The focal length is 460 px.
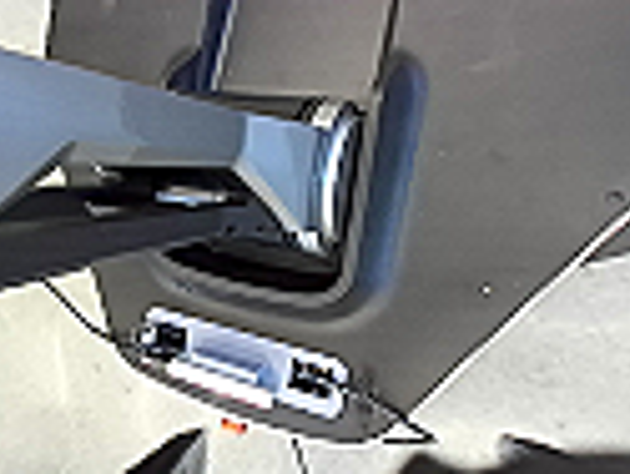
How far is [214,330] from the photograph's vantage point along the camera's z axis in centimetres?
44.9

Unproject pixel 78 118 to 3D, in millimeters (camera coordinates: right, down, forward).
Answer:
(-80, -40, 149)

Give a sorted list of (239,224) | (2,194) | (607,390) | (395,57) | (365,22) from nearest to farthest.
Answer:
(2,194), (239,224), (395,57), (365,22), (607,390)

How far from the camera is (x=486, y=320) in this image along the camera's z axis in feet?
1.18

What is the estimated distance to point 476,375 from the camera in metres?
0.67

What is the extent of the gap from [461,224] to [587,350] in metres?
0.39

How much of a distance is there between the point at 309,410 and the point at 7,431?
1035 mm

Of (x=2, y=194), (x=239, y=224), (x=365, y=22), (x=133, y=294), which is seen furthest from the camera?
(x=133, y=294)

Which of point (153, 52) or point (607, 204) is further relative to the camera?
point (153, 52)

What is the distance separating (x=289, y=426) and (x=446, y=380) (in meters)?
0.15

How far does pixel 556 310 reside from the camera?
622 mm

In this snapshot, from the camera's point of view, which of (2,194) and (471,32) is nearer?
(2,194)

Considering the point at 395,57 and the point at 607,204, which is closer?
the point at 607,204

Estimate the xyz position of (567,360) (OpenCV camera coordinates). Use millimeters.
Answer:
(335, 165, 624)

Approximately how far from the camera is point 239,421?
467 mm

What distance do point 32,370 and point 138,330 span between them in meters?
0.73

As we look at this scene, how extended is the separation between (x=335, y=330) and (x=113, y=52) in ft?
1.27

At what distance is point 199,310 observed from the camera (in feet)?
1.51

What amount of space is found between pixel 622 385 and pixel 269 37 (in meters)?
0.61

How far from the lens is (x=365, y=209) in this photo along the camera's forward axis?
359mm

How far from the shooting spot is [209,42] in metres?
0.47

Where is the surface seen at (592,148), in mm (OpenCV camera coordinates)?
(199, -64, 338)

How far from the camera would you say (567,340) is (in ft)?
2.04
